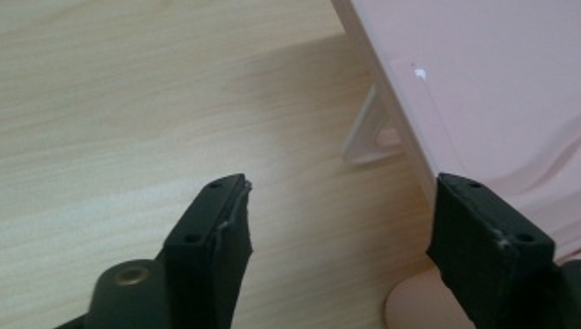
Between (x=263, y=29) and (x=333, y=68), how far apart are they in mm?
51

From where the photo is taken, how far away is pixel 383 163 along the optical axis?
24.6 centimetres

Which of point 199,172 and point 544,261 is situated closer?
point 544,261

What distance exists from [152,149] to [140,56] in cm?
5.7

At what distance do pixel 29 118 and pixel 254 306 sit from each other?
16.0 cm

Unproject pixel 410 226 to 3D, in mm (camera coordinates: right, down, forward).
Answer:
(76, 39, 240)

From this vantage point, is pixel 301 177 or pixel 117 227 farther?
pixel 301 177

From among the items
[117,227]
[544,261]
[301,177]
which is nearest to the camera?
[544,261]

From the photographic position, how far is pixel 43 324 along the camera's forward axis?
19.5 centimetres

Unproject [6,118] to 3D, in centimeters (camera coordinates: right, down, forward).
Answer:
(-15.2, -2.4, 21.3)

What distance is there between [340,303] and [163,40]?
0.188 meters

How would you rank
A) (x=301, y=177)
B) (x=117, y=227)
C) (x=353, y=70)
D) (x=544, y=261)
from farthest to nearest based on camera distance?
(x=353, y=70) → (x=301, y=177) → (x=117, y=227) → (x=544, y=261)

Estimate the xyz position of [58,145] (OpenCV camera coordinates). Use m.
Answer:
(-0.126, -0.010, 0.214)

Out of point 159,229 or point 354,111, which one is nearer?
point 159,229

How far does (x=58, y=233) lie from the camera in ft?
0.673

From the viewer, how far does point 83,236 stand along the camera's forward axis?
0.207 meters

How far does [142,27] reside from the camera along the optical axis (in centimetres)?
23.6

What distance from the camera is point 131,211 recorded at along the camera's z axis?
214mm

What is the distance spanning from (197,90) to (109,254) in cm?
10.4

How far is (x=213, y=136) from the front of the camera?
0.231 m

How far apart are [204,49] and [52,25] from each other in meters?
0.085

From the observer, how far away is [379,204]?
240mm

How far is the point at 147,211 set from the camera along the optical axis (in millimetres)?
215
